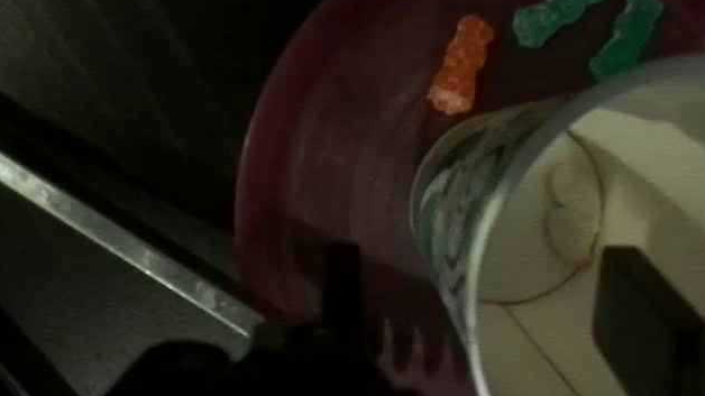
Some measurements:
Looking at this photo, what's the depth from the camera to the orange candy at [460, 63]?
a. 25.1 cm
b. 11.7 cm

a. 25.1 cm

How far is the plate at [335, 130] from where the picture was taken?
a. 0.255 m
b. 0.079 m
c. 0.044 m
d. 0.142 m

a. 0.255 m

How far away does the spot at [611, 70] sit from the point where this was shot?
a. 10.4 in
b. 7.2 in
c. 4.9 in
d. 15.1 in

a. 10.4 in

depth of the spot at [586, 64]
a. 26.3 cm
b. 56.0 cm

a. 26.3 cm

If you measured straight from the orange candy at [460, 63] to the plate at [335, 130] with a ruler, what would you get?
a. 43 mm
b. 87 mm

a. 43 mm

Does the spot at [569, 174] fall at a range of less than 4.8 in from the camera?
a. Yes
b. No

b. No

